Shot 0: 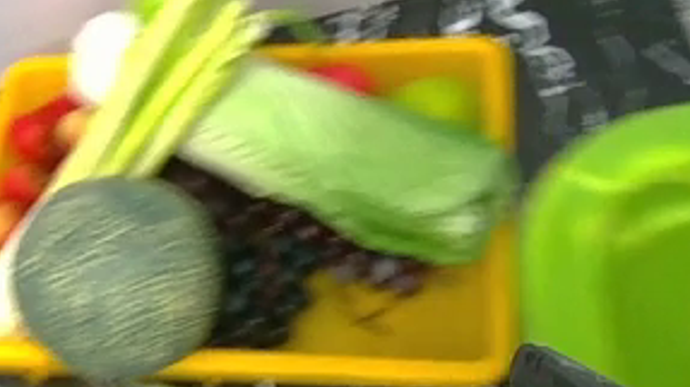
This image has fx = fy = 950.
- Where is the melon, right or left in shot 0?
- left
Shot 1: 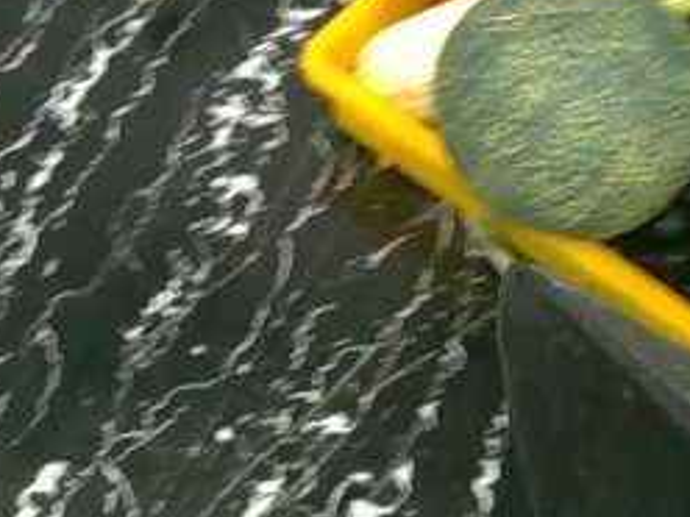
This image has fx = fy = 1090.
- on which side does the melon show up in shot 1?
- right
